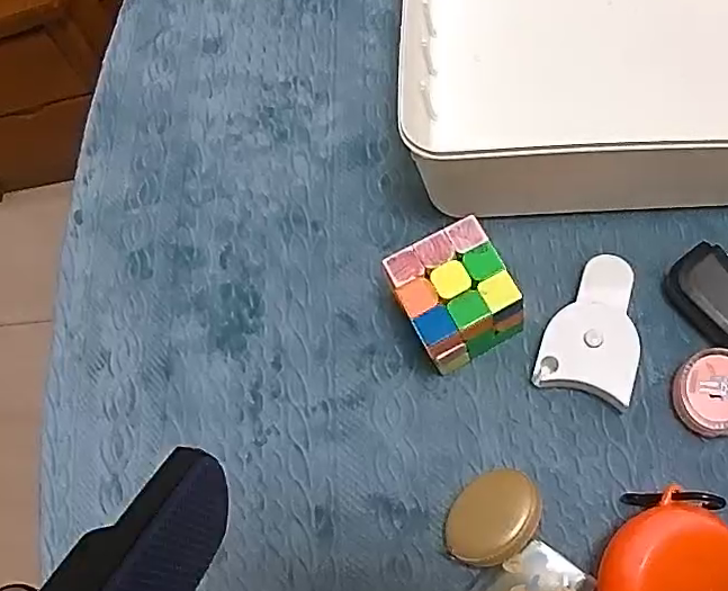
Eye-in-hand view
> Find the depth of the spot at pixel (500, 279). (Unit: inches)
About 13.3 inches from the camera.
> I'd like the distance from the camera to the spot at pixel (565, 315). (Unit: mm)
360 millimetres from the camera.
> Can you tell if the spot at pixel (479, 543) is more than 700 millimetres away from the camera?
No.
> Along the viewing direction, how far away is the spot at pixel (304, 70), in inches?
It's about 18.9 inches away.
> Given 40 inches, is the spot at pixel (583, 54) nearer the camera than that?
Yes.
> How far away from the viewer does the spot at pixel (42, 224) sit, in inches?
The depth is 51.8 inches.
